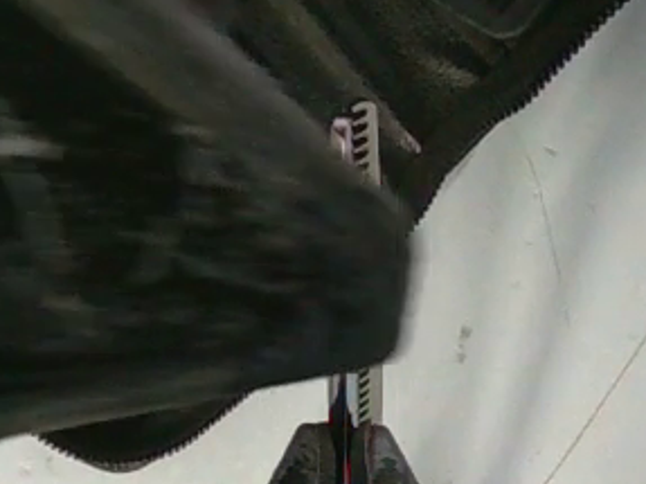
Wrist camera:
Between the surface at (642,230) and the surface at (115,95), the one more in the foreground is the surface at (115,95).
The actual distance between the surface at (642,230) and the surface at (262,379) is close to 0.130 m.
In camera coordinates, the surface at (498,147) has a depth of 0.186 m.
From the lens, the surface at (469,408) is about 0.197 m away.
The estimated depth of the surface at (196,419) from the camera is 0.209 m.
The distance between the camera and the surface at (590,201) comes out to 0.183 m.
